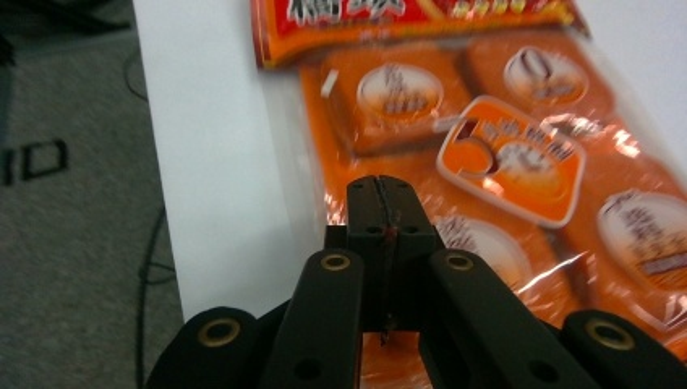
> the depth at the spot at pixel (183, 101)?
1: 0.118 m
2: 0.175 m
2: 0.175 m
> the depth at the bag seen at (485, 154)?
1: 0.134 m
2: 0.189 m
1: 0.134 m
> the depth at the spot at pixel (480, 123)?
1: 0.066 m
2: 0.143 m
2: 0.143 m
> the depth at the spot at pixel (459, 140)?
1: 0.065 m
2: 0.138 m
2: 0.138 m
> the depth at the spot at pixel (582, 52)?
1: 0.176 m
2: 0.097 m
1: 0.176 m
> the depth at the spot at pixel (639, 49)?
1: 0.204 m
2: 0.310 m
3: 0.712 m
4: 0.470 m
1: 0.204 m
